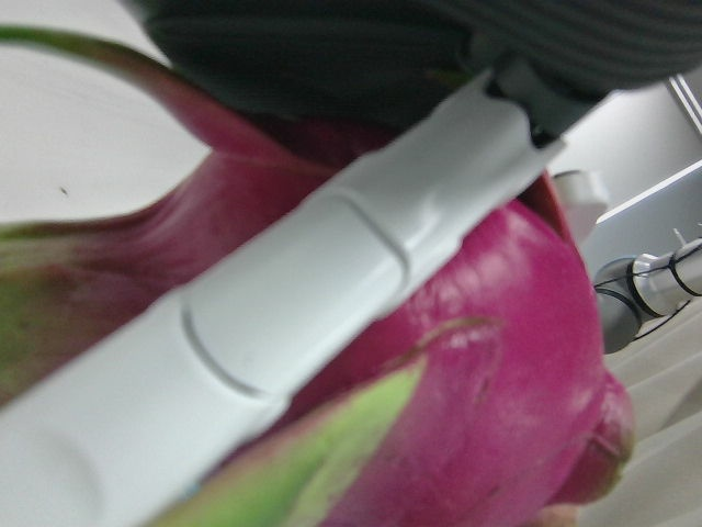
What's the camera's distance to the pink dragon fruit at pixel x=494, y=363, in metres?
0.089 m

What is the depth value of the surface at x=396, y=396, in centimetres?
8.0 cm

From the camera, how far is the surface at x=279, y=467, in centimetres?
7.2 cm

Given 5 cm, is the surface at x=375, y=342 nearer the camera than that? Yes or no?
no

